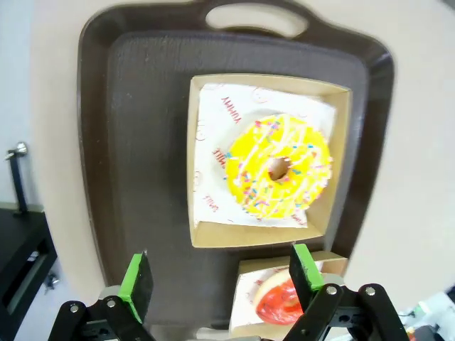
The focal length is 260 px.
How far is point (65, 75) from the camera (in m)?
0.19
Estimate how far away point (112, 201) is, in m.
0.24
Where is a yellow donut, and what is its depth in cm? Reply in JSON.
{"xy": [279, 167], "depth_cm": 21.8}
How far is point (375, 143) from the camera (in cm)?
23.5
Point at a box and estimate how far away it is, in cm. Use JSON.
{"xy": [207, 234], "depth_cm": 24.2}
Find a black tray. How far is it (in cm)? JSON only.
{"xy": [141, 52], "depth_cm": 19.2}
